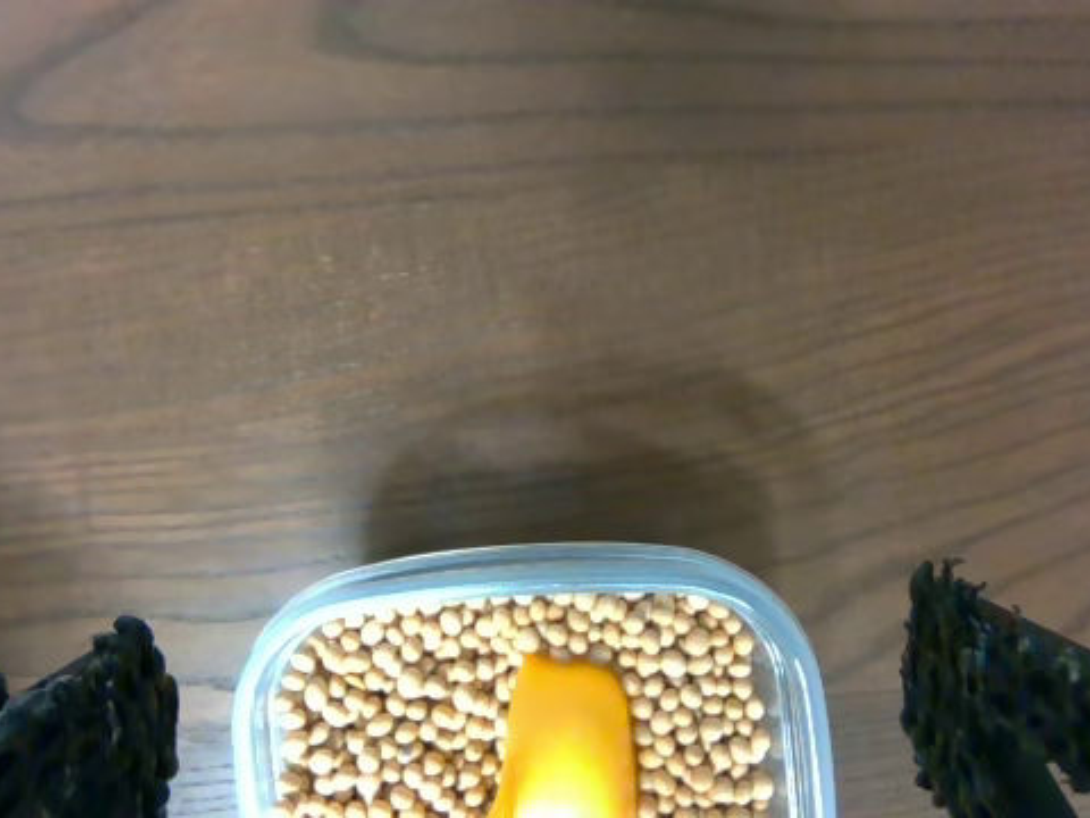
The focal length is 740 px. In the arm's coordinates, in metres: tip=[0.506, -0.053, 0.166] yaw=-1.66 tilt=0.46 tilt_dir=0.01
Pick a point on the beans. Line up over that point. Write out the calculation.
Beans: pixel (393, 685)
Where the gripper would land: (531, 543)
Gap right in the picture ≈ -0.040 m
Gap up in the picture ≈ -0.044 m
Picture right, in the arm's axes = (cos(yaw), sin(yaw)) = (cos(-1.66), sin(-1.66)) = (-0.089, -0.996)
Picture up, in the arm's axes = (-sin(yaw), cos(yaw)) = (0.996, -0.089)
Move = gap right * picture right + gap up * picture up = -0.040 * (-0.089, -0.996) + (-0.044) * (0.996, -0.089) = (-0.040, 0.044) m
Goal = tip + move = (0.506, -0.053) + (-0.040, 0.044) = (0.466, -0.009) m
Length of the move = sqrt((-0.040)^2 + 0.044^2) = 0.059 m
Lined up before moving (within 0.02 m)? 0.059 >= 0.02, so no
